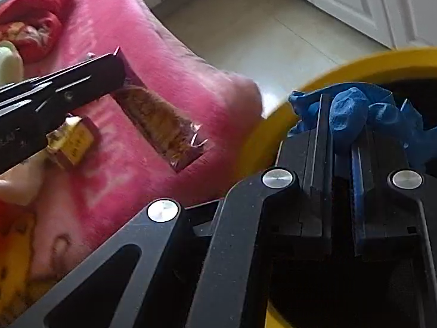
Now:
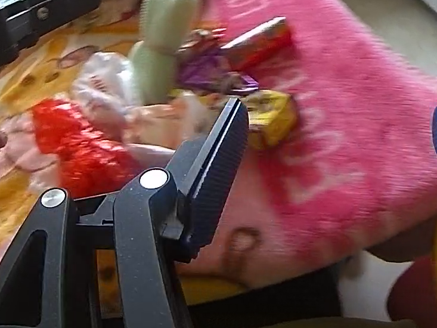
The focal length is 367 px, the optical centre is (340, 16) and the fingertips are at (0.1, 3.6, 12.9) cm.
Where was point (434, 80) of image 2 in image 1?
[213, 76]
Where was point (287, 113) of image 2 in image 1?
[82, 135]
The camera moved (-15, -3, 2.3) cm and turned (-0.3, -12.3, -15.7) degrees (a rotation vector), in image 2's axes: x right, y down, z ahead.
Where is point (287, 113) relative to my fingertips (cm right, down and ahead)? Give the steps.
In image 1: (82, 135)
Lens distortion: too large to triangulate
Depth by eye ≈ 27.7 cm
Right of the camera ≈ -4.2 cm
Down from the camera ≈ 7.6 cm
From the fingertips = (right, down, depth) - fingertips = (-4.2, 7.6, 27.7) - (0.1, 3.6, 12.9) = (-4.3, 4.0, 14.8) cm
Would the fingertips close on that exact spot? no
